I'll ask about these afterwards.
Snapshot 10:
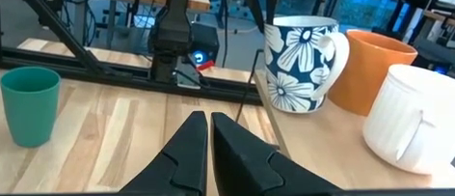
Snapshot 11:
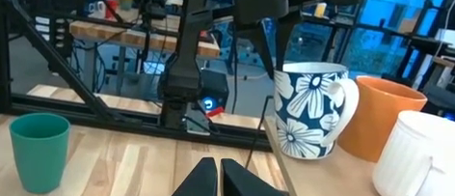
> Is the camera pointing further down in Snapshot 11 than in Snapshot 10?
no
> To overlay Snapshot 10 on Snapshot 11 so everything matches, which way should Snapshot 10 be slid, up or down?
down
